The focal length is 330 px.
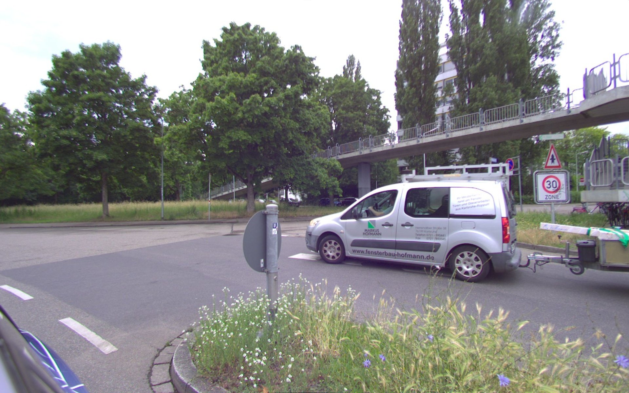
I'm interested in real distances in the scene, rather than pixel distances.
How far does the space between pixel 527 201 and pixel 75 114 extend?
2400 centimetres

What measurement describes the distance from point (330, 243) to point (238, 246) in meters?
3.75

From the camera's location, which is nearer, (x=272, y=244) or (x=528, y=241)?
(x=528, y=241)

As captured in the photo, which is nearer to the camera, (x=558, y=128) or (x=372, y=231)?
(x=372, y=231)

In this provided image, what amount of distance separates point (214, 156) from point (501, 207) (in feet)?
62.2

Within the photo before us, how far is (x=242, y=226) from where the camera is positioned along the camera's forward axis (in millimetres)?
17962

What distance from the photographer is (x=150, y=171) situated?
76.7ft

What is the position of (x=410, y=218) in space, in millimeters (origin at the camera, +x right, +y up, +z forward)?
(1866, -406, 6012)

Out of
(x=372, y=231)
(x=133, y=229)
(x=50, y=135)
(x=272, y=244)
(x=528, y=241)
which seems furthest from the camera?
(x=50, y=135)

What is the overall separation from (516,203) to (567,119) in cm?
1690

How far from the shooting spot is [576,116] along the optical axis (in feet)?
56.7

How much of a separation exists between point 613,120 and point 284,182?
21.7m

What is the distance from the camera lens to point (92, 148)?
2102 cm

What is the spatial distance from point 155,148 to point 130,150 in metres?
1.55

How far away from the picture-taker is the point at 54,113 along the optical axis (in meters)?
20.3

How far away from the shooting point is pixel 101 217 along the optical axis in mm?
24413

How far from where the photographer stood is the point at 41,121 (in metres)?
20.0

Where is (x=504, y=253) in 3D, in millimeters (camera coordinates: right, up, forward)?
(3100, -898, 5196)

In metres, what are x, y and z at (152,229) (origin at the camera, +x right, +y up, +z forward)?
(-8.40, -1.79, 17.48)

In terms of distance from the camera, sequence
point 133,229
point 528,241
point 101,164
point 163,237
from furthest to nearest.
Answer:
1. point 101,164
2. point 133,229
3. point 163,237
4. point 528,241

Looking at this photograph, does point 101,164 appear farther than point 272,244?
Yes

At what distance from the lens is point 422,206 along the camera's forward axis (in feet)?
19.9

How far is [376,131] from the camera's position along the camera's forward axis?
3647cm
